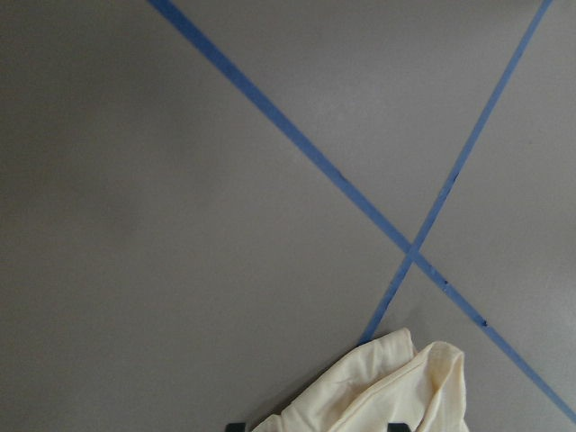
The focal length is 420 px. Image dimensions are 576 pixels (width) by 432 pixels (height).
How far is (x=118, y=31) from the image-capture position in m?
0.220

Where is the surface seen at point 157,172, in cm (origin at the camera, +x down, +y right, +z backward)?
(-2.6, -7.3, -23.4)

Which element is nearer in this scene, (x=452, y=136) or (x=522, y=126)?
(x=452, y=136)

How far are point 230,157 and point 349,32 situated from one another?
13.1cm

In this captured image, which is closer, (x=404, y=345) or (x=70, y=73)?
(x=70, y=73)

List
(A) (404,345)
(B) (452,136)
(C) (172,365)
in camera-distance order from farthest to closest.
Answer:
1. (B) (452,136)
2. (A) (404,345)
3. (C) (172,365)

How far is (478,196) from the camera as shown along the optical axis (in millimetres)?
382

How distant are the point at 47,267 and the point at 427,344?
0.964 feet

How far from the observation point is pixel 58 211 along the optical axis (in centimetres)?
21.0

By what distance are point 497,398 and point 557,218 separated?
20.4 centimetres

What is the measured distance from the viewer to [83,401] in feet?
0.725

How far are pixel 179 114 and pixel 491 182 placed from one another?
29.7 cm

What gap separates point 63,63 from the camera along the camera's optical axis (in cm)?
20.8

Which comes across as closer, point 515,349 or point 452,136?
point 452,136

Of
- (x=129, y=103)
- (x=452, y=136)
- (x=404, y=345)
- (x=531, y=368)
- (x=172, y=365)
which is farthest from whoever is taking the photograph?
(x=531, y=368)

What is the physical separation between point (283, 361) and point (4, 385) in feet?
0.519

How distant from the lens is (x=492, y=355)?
406 mm

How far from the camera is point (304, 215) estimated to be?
0.282 metres

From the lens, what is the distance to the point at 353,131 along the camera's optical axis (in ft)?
0.983

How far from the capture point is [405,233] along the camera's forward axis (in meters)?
0.333

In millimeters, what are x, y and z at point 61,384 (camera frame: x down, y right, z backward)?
(86, -117, -215)

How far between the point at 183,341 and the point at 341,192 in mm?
144

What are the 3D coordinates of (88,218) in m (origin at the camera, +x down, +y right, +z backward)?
(0.000, -0.104, -0.218)
